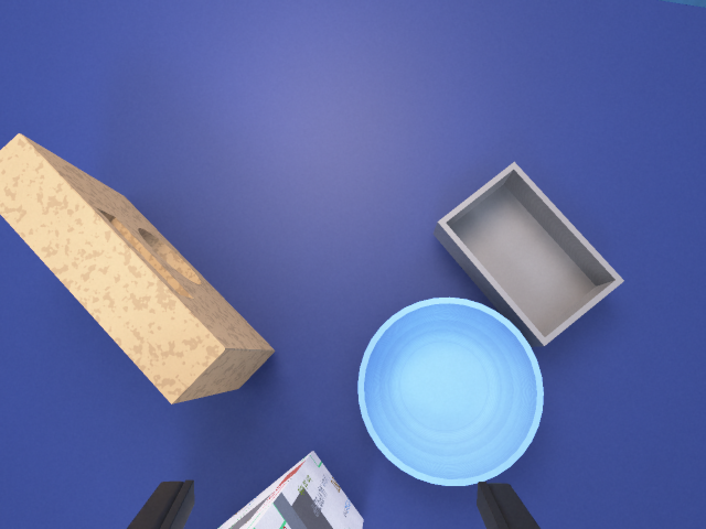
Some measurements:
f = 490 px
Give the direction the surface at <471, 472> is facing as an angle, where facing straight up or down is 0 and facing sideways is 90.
71°.
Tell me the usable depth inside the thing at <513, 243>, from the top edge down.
23mm.
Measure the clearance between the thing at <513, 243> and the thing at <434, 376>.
5mm.
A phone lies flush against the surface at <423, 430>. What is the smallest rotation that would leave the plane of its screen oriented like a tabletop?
27°.
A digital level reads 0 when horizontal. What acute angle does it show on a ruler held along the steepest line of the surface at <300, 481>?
90°.
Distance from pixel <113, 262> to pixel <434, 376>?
164mm.
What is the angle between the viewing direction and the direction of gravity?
11°.
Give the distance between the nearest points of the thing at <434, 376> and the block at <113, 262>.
49mm.
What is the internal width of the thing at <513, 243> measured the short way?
46mm.
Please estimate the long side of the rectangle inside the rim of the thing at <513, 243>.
74mm.
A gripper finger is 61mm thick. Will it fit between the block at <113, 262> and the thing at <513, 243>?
Yes.
